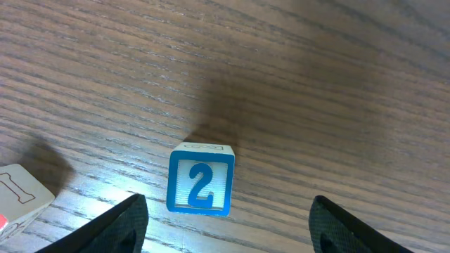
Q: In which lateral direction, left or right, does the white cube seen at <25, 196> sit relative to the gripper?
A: Left.
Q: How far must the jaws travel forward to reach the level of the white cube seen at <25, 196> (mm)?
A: Roughly 17 mm.
